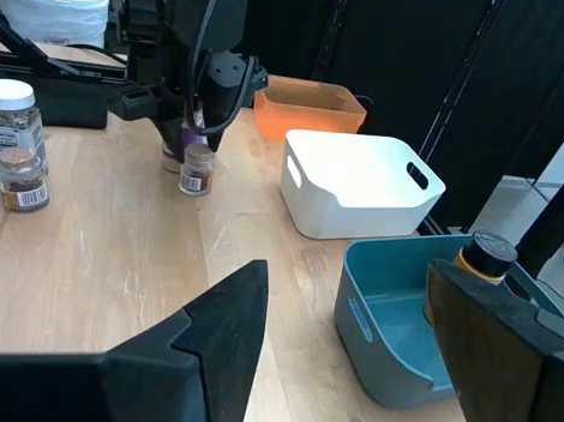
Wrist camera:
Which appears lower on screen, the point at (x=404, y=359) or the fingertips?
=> In the photo, the point at (x=404, y=359) appears lower than the fingertips.
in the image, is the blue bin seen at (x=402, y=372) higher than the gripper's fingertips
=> No.
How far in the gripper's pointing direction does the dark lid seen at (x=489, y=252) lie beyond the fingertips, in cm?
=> 22.5 centimetres.
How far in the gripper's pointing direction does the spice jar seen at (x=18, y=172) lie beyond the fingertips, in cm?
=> 25.9 centimetres.
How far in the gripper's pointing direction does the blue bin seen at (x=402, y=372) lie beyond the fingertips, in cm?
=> 13.1 centimetres.
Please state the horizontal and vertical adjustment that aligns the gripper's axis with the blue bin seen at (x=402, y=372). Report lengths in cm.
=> The alignment correction needed for the blue bin seen at (x=402, y=372) in the end effector's frame is 5.6 centimetres right and 16.0 centimetres down.
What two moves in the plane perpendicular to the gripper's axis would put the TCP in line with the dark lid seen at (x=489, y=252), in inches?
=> The sideways and vertical offset from the gripper's axis to the dark lid seen at (x=489, y=252) is 6.0 inches right and 4.3 inches down.
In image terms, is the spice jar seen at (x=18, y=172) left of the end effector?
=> Yes
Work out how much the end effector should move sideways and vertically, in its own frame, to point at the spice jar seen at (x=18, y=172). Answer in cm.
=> Move the gripper 29.1 centimetres left and 4.1 centimetres down.
